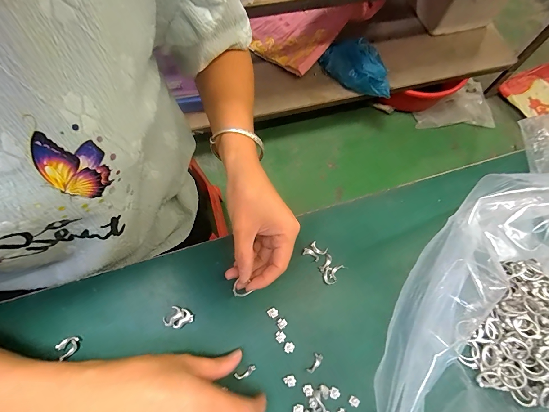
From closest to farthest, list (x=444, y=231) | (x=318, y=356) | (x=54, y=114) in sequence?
(x=54, y=114)
(x=444, y=231)
(x=318, y=356)

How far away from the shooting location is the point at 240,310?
291 mm

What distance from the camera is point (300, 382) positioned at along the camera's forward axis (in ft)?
0.894

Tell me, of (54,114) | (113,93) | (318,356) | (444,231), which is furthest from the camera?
(318,356)

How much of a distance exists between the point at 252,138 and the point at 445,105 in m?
1.320

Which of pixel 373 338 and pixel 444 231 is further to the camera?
pixel 373 338

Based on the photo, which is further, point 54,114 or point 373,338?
point 373,338

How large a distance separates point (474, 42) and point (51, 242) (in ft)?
5.008

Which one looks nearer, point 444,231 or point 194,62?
point 444,231

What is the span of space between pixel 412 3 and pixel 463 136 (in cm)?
59.8

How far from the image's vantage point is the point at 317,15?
1.079m

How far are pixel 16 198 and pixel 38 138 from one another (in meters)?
0.041

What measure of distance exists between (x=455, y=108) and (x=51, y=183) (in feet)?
4.980

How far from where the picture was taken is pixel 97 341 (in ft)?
0.907

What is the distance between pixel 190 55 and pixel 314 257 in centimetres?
25.2

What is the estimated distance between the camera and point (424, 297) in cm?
21.7

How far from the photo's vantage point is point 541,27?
1.382 m

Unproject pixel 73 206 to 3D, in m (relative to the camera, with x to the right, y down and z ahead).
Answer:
(-0.140, 0.000, 0.198)

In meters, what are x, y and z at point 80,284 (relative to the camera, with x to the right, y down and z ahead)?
(-0.202, 0.082, 0.295)

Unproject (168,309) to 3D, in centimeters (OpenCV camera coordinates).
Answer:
(-10.9, 10.6, 29.0)

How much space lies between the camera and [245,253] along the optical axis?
26.5 centimetres

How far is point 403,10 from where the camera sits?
1.228 meters

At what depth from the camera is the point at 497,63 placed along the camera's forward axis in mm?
1121
